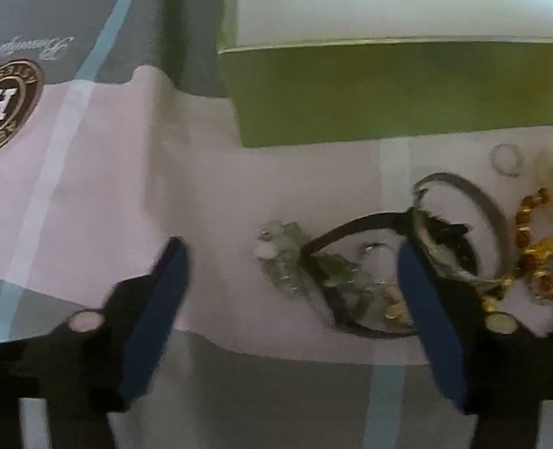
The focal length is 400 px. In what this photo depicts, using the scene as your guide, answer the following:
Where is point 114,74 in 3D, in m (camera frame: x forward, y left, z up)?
(0.224, 0.102, 0.089)

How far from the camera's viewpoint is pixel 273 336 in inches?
6.73

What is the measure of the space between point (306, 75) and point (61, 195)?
145mm

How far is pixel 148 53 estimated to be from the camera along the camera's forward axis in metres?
0.209

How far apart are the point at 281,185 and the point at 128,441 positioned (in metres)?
0.143

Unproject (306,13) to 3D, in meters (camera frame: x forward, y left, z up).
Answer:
(0.232, -0.019, 0.134)

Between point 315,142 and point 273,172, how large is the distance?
26mm

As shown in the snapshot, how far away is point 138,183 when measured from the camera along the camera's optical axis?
192mm

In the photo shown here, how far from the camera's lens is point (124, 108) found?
21.4 centimetres

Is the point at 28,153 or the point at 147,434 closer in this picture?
the point at 147,434

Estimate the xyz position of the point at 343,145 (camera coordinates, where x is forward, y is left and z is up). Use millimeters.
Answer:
(199, -34, 39)

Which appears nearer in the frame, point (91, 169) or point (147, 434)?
point (147, 434)

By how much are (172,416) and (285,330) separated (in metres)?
0.064

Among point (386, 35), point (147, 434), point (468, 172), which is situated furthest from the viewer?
point (386, 35)

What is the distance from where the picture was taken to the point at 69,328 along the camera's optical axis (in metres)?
0.080

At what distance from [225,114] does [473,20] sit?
17.9 centimetres

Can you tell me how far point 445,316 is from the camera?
0.084 meters

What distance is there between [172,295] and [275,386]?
0.266ft

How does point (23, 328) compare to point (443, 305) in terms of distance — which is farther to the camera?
point (23, 328)

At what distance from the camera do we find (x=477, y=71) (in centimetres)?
14.7

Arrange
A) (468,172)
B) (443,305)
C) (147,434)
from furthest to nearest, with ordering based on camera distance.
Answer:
1. (468,172)
2. (147,434)
3. (443,305)

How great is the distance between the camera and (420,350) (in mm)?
164

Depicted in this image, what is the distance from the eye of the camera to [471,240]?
17.8 cm
